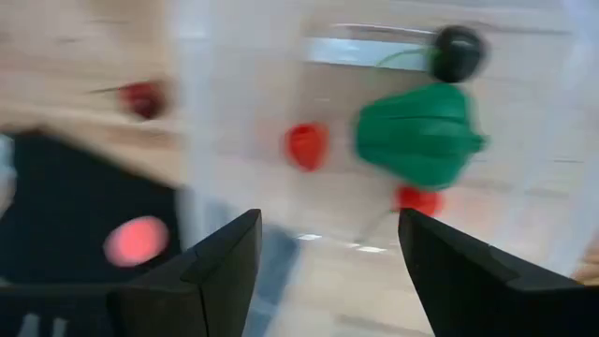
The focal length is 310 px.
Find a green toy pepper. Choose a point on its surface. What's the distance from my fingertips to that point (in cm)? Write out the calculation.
Where the fingertips would meet: at (334, 222), depth: about 10.9 cm
Green toy pepper: at (416, 137), depth: about 12.7 cm
Ahead = object depth - fingertip depth = 12.7 - 10.9 = 1.8 cm
Right of the fingertips: about 3.7 cm
Down from the fingertips: about -3.2 cm
Straight-line distance = sqrt(ahead^2 + right^2 + down^2) = sqrt(1.8^2 + 3.7^2 + (-3.2)^2) = 5.2 cm
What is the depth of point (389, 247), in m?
0.207
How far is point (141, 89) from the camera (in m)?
0.180
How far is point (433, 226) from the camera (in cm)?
8.8
